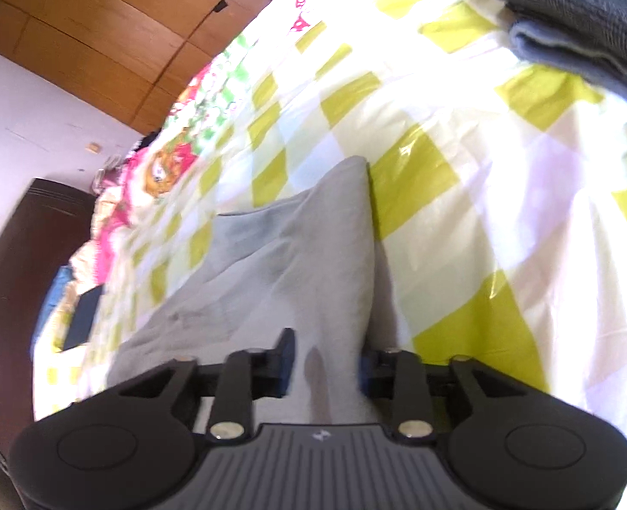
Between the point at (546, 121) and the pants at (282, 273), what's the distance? 168 millimetres
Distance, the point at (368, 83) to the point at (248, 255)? 165 millimetres
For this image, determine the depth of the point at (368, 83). 229 millimetres
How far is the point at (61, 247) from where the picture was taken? 1139 millimetres
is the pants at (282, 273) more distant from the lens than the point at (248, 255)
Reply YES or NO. NO
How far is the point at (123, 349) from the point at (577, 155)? 441 millimetres
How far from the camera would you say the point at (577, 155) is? 98 millimetres
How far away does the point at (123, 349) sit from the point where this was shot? 326 millimetres
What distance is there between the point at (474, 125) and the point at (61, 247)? 1598 millimetres
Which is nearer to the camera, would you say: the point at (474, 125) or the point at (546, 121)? the point at (546, 121)
